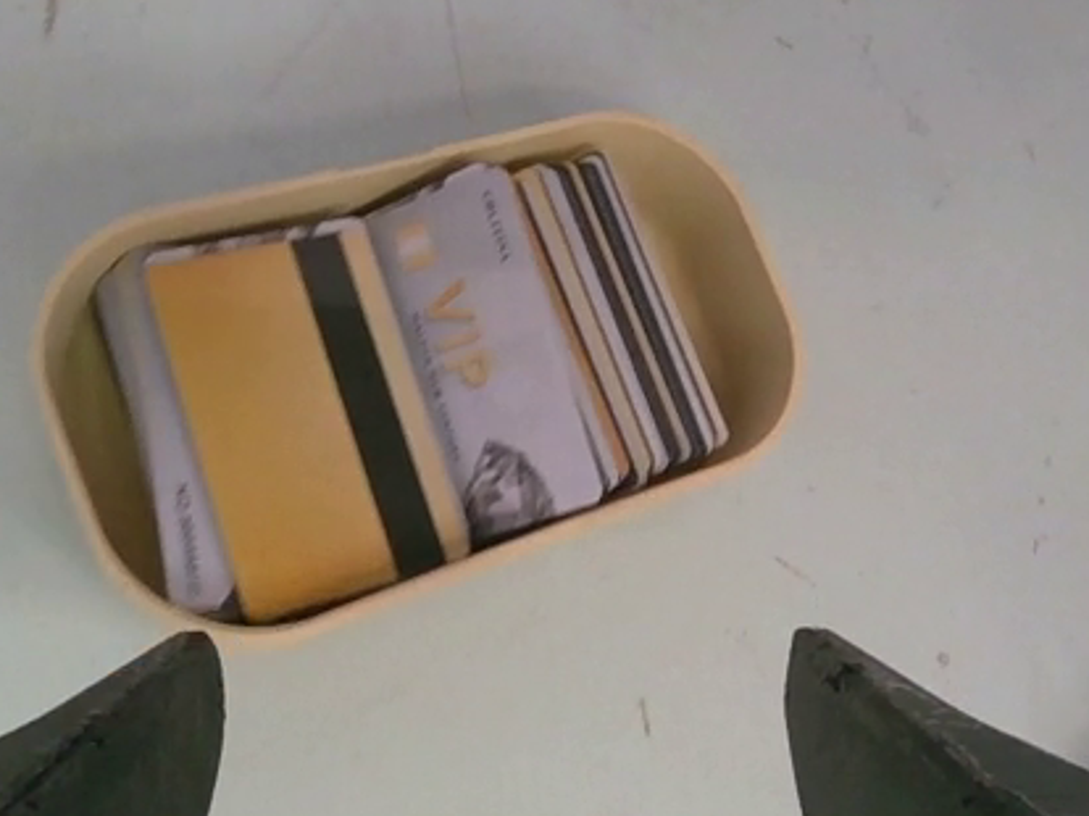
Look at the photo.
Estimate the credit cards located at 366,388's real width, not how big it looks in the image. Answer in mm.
91 mm
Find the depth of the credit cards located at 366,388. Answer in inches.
10.6 in
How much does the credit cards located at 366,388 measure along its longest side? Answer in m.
0.140 m
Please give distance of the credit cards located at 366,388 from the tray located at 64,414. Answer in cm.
6.8 cm
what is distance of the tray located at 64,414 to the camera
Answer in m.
0.242 m
